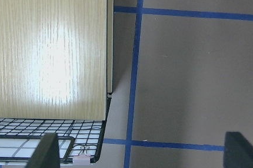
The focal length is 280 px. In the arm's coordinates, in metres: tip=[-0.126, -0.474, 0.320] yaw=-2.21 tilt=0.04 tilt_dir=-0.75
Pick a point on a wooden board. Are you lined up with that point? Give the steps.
Wooden board: at (40, 27)
Going straight down, the gripper lands at: (131, 64)
Gap right in the image ≈ -0.133 m
Gap up in the image ≈ 0.066 m
Image right, in the arm's axes = (cos(yaw), sin(yaw)) = (cos(-2.21), sin(-2.21)) = (-0.597, -0.803)
Image up, in the arm's axes = (-sin(yaw), cos(yaw)) = (0.803, -0.597)
Move = gap right · image right + gap up · image up = -0.133 · (-0.597, -0.803) + 0.066 · (0.803, -0.597) = (0.132, 0.067) m
Goal = tip + move = (-0.126, -0.474) + (0.132, 0.067) = (0.006, -0.407) m
Distance to move = √(0.132² + 0.067²) = 0.148 m
Lined up (within 0.02 m)? 0.148 ≥ 0.02, so no
